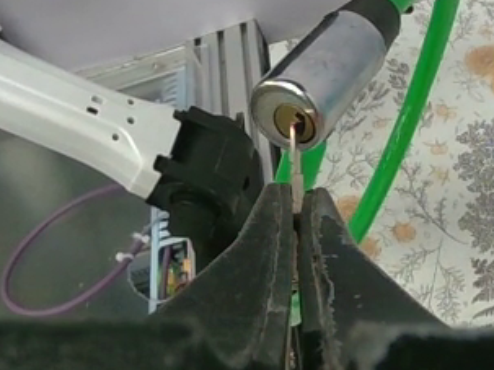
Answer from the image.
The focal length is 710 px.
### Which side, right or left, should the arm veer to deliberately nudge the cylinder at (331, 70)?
right

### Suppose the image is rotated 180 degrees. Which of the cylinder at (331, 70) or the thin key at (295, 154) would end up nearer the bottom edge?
the cylinder

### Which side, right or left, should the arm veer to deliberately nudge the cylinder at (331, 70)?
right

